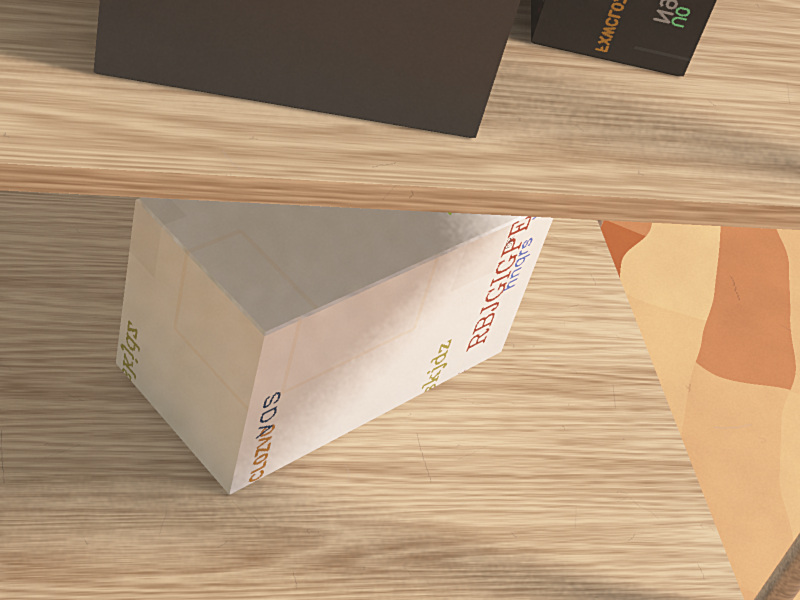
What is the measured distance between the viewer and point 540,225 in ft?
1.638

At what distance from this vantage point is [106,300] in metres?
0.525

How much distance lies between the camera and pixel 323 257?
1.477ft

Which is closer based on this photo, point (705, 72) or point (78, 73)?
point (78, 73)

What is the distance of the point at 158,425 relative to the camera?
48.9 cm

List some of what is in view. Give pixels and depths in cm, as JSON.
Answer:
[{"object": "box", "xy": [308, 317], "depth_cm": 43.2}]

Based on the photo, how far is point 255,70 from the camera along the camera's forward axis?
1.037 feet

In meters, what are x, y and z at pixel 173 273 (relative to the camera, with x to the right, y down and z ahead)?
(-0.071, -0.008, 0.450)

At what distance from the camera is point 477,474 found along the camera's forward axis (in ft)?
1.656

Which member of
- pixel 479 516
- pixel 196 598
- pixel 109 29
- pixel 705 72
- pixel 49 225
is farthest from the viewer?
pixel 49 225

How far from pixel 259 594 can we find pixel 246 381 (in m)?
0.068

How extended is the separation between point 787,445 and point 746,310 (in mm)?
74

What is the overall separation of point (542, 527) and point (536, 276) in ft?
0.417

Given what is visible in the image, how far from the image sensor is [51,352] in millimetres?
502

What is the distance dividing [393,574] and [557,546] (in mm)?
60

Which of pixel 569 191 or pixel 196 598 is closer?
pixel 569 191

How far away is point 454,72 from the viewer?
31.7 cm

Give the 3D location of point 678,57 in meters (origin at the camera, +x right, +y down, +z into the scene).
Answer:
(0.070, -0.061, 0.364)
